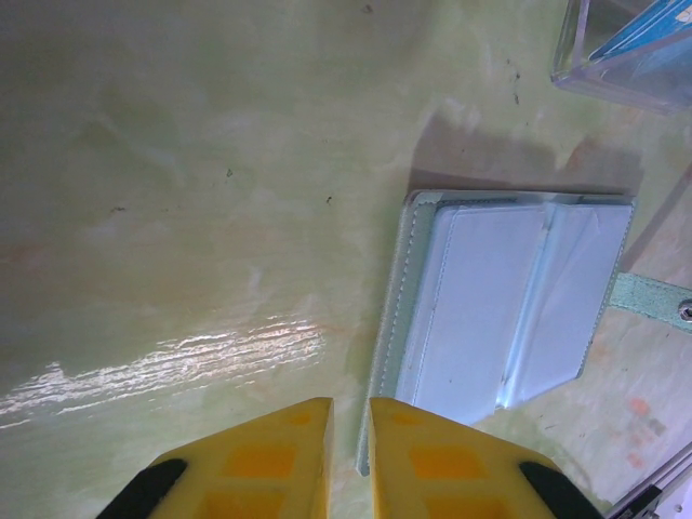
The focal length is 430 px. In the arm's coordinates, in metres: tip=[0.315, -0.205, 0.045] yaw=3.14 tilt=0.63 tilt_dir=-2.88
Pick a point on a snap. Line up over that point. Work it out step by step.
Snap: at (686, 310)
Spot straight below the gripper: (284, 329)
Error right in the picture ≈ 0.206 m
Error up in the picture ≈ -0.038 m, after correcting for the viewing angle (in raw pixels, the point is above the landing spot)
Picture right, in the arm's axes = (cos(yaw), sin(yaw)) = (cos(3.14), sin(3.14)) = (-1.000, 0.002)
Picture up, in the arm's axes = (-sin(yaw), cos(yaw)) = (-0.002, -1.000)
Move = error right × picture right + error up × picture up = 0.206 × (-1.000, 0.002) + (-0.038) × (-0.002, -1.000) = (-0.206, 0.038) m
New position = tip + move = (0.315, -0.205) + (-0.206, 0.038) = (0.109, -0.167) m
Distance to move = √((-0.206)² + 0.038²) = 0.209 m
Lined up before the move (within 0.02 m)? 0.209 ≥ 0.02, so no
